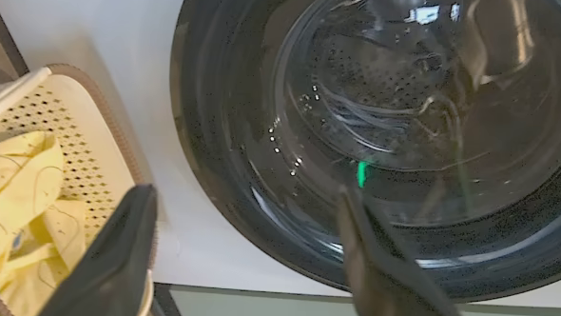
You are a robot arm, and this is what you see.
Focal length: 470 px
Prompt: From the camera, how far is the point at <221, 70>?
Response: Close to 45.2 cm.

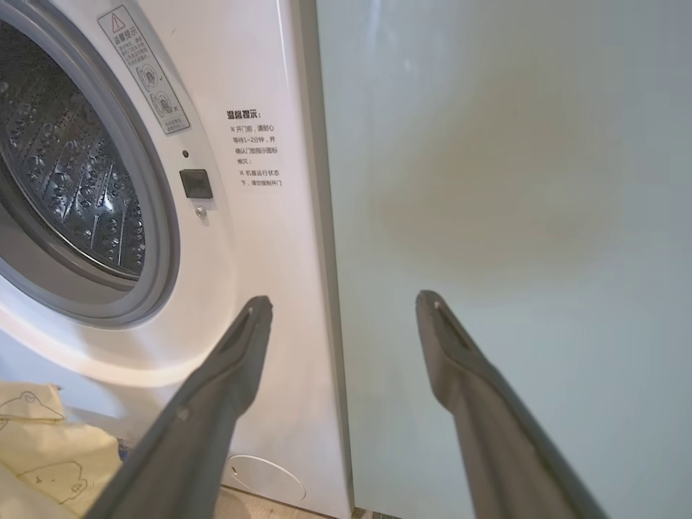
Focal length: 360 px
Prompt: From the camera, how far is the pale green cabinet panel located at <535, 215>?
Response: Close to 19.8 cm.

